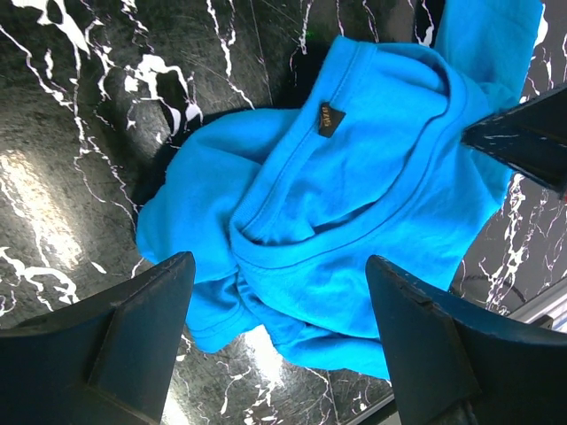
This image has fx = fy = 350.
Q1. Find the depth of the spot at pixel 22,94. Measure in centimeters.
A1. 16.1 cm from the camera.

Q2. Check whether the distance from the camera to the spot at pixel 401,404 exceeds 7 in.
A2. no

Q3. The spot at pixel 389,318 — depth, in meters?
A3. It's about 0.119 m away.

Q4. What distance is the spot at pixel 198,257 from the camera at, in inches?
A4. The depth is 7.4 in.

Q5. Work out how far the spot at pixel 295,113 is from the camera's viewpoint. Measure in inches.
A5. That's 7.9 in.

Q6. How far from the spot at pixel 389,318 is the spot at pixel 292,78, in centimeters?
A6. That's roughly 15.8 cm.

